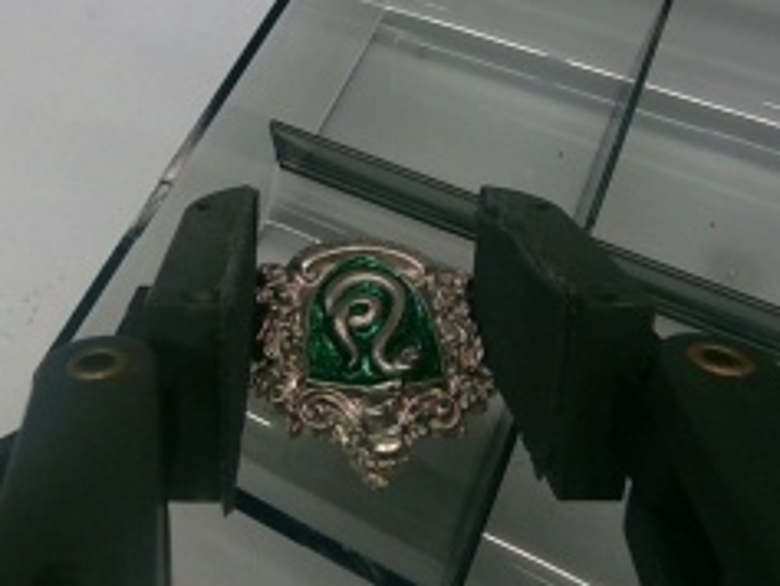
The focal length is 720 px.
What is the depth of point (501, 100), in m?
0.16
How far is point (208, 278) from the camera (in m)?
0.08
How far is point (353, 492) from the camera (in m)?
0.13
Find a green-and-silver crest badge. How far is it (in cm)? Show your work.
Position in the image: (370, 373)
Edges: (258, 365), (482, 365)
Span in the image = 482 - 258 = 224 px
Real span ≈ 2.9 cm
Depth = focal length · real span / span in the image = 720 · 2.9 / 224 = 9.3 cm
